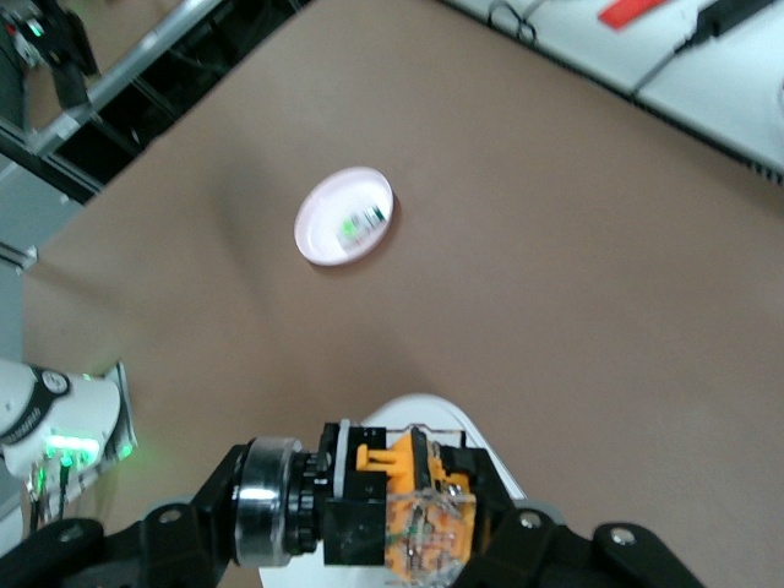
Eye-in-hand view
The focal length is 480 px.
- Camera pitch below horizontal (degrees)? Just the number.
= 53
